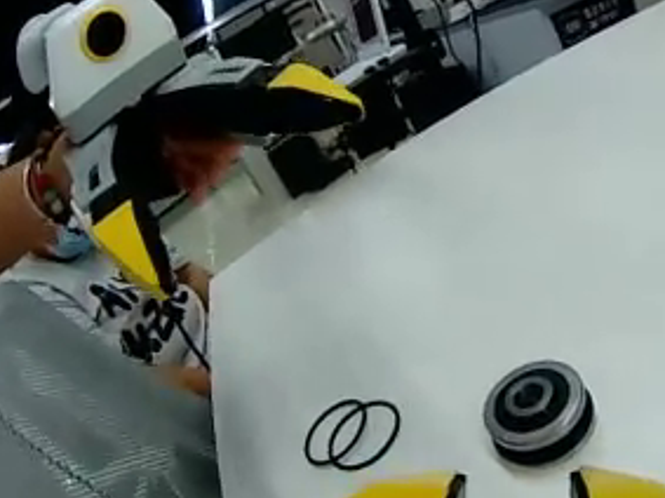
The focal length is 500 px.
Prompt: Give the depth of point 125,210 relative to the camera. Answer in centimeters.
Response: 18.6 centimetres

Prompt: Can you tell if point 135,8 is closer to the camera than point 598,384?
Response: no

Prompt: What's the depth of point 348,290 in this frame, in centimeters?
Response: 38.9 centimetres

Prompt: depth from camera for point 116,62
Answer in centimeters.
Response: 22.9 centimetres

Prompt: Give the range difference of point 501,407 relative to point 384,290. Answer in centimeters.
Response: -17.7 centimetres

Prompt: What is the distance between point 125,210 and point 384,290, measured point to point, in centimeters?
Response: 21.2 centimetres

